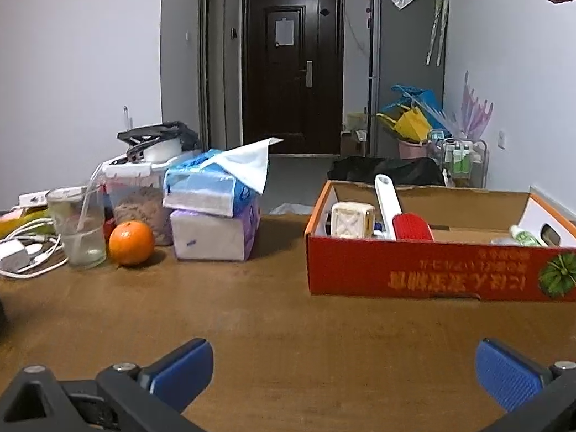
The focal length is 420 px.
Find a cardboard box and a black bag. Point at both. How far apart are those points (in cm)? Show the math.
Cardboard box: pixel (462, 263), depth ≈ 42.3 cm
Black bag: pixel (423, 171), depth ≈ 164.4 cm
Offset in the image plane ≈ 35.7 cm
Depth offset = 164.4 - 42.3 = 122.1 cm
Total distance = √(offset in the image plane² + depth offset²) = √(35.7² + 122.1²) = 127.2 cm
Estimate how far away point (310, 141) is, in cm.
475.4
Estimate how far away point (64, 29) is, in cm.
214.3
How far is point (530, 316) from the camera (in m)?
0.410
